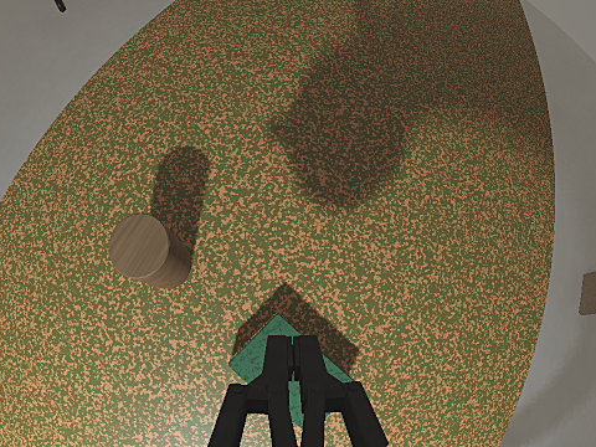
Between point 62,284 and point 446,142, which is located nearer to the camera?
point 62,284

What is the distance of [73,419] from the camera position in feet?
0.673

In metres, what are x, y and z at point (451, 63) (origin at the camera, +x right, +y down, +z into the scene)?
(0.266, -0.266, 0.423)

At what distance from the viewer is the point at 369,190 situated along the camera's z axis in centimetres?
32.4

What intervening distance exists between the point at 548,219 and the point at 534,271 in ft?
0.319

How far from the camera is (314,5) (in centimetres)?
42.1

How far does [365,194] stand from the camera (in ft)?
1.056

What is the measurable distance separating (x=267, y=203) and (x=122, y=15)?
6.306 ft

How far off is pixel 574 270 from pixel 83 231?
2.075 m

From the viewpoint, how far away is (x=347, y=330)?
277 mm

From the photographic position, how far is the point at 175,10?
384 millimetres

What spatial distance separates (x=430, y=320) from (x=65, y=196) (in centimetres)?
42.6

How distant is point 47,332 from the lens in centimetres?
22.8

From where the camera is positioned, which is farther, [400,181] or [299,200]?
[400,181]

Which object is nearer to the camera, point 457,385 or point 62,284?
point 62,284

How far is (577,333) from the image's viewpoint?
1121 millimetres

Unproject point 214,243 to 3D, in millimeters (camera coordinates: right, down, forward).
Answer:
(-80, 20, 284)

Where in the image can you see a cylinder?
(149, 252)
